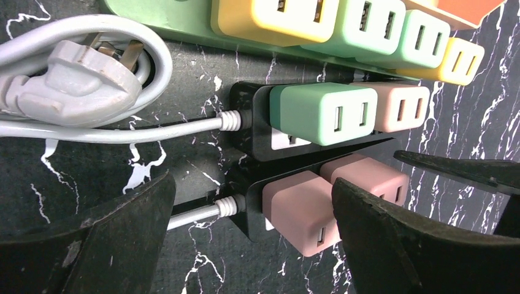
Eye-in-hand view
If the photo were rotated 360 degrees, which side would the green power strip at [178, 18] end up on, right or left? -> Left.
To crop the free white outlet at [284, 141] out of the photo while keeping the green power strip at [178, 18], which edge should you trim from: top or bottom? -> Bottom.
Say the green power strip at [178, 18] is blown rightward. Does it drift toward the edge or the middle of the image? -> The middle.
